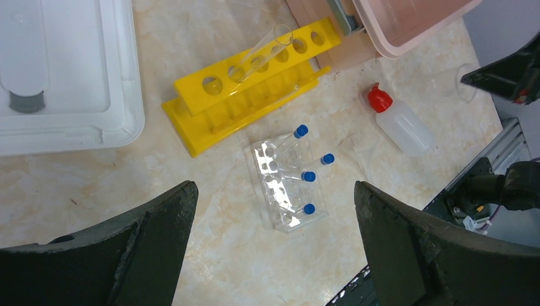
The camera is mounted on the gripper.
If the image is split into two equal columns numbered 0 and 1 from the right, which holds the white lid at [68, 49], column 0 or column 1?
Column 1.
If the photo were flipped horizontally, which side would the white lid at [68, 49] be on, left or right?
Right.
